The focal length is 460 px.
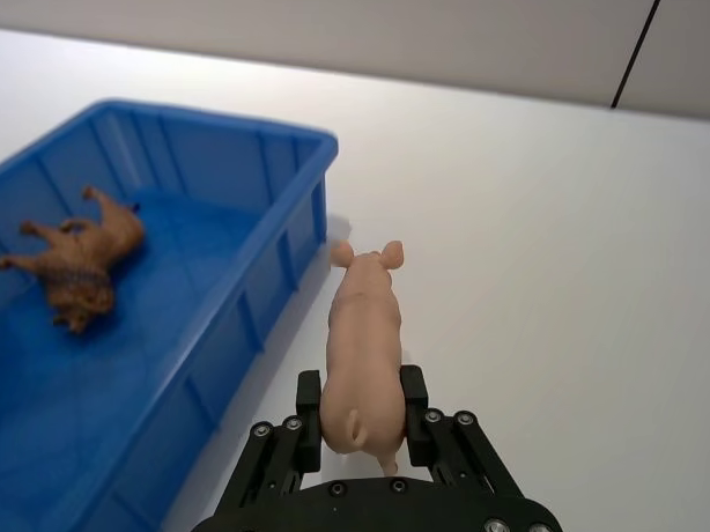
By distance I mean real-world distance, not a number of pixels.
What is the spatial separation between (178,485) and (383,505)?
0.412 feet

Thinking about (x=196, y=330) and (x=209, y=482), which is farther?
(x=209, y=482)

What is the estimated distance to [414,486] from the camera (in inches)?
4.34

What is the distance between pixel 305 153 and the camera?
0.916 ft

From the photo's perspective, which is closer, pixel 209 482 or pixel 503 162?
pixel 209 482

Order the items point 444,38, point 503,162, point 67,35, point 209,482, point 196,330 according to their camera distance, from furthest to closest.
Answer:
point 67,35 > point 444,38 > point 503,162 > point 209,482 > point 196,330

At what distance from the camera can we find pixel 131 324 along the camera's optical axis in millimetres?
260

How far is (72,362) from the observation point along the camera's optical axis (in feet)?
0.795

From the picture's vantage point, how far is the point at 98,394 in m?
0.230

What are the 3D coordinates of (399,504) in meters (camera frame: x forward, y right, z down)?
(0.105, 0.010, 0.055)

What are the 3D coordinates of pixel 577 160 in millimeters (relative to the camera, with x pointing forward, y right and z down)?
(375, 183, -87)

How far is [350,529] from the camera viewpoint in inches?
3.90

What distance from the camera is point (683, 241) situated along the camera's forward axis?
0.305 m

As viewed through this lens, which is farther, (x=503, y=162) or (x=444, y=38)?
(x=444, y=38)

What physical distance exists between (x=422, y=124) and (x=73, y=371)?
1.104 ft

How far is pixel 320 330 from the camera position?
25.7 centimetres

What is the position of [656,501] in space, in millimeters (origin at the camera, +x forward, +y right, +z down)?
(194, 128, 100)

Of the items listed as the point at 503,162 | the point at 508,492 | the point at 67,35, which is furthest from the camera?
the point at 67,35

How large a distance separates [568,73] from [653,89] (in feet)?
0.250

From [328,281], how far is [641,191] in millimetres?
249

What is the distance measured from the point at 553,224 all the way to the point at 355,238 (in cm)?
13.9

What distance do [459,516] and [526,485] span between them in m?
0.118

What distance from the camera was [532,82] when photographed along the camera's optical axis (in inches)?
17.76
